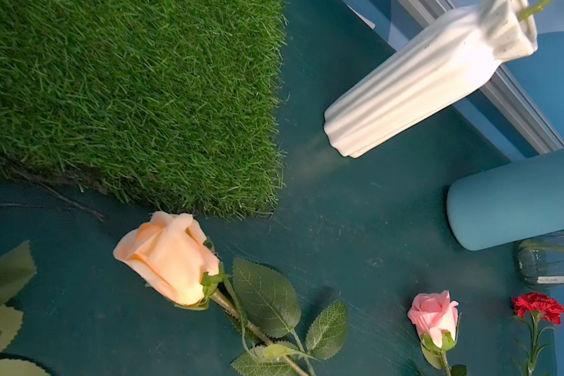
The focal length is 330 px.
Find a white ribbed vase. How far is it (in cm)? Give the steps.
Pixel: (478, 36)
Edge pixels: (410, 41), (451, 103)
Size in pixels = √((451 − 410)² + (103 − 41)²) = 74 px
True size ≈ 5.3 cm
Depth = focal length × true size / size in pixels = 330 × 5.3 / 74 = 23.6 cm
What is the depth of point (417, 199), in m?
0.408
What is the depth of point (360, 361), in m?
0.310
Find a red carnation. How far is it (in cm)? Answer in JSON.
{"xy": [533, 302], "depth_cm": 50.1}
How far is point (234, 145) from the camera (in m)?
0.250
